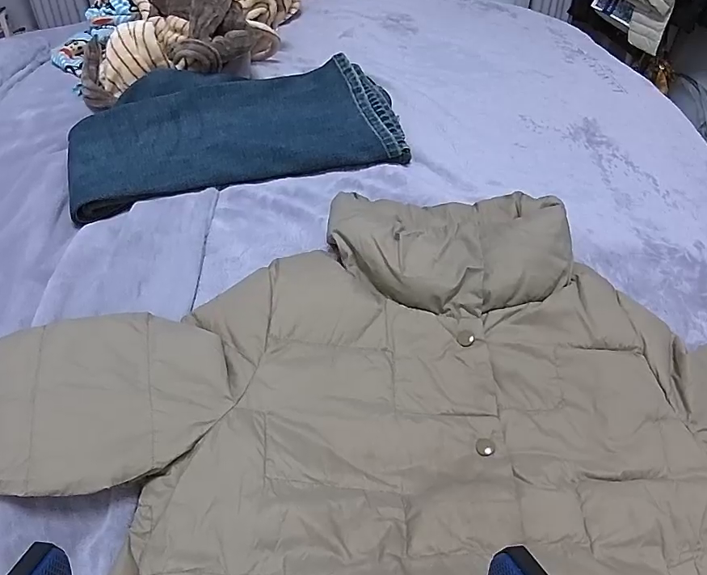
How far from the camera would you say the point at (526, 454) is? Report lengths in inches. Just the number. 14.9
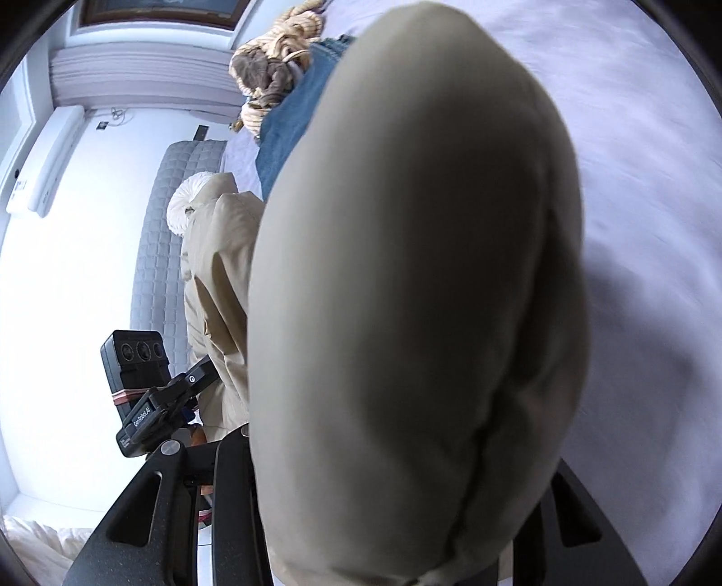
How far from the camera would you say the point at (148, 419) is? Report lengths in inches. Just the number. 6.1
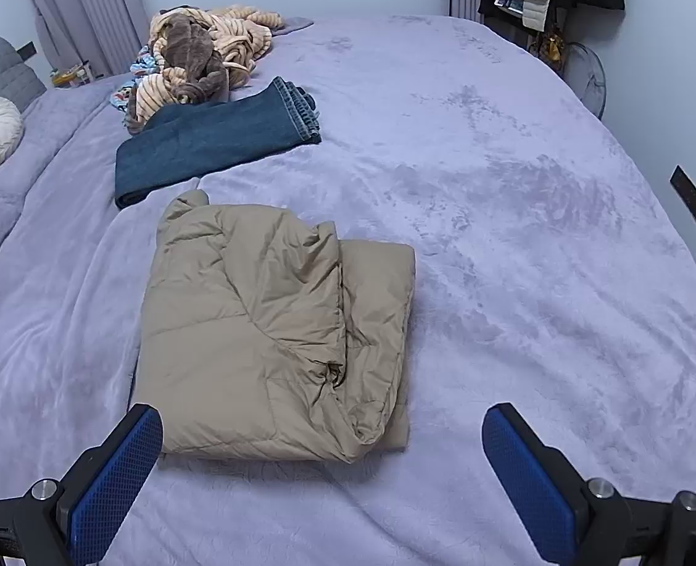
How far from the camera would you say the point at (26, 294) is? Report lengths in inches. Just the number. 20.5
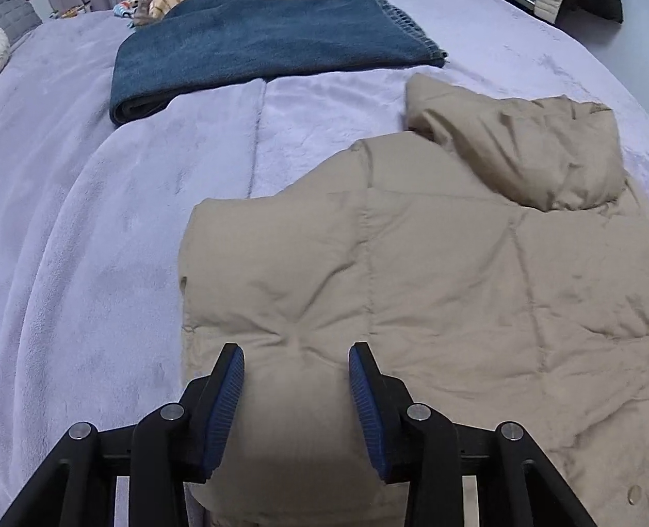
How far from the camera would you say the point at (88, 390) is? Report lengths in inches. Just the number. 5.6
